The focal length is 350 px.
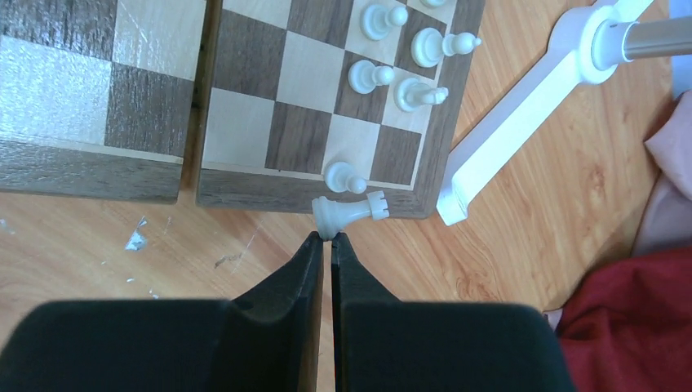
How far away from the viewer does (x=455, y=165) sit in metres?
0.24

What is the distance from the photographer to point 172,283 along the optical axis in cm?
18.2

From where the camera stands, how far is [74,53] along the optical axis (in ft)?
0.40

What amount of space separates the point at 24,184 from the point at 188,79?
68 mm

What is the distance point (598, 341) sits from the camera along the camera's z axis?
0.34 meters

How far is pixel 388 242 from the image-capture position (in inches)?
9.72

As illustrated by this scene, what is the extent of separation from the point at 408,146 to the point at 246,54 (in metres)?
0.10

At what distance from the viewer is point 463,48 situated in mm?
164

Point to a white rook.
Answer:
(351,212)

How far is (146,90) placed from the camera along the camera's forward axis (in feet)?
0.44

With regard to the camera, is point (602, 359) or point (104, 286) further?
point (602, 359)

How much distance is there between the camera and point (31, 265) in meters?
0.15

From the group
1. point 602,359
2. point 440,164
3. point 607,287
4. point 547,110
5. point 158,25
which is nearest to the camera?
point 158,25

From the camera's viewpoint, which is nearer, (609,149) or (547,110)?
(547,110)

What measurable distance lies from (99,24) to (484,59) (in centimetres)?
22.7

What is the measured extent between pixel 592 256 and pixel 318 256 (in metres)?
0.42

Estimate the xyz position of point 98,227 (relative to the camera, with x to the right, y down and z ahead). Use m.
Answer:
(-0.112, 0.015, 0.160)

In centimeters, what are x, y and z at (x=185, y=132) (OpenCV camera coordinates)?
(-6.4, -2.5, 14.3)
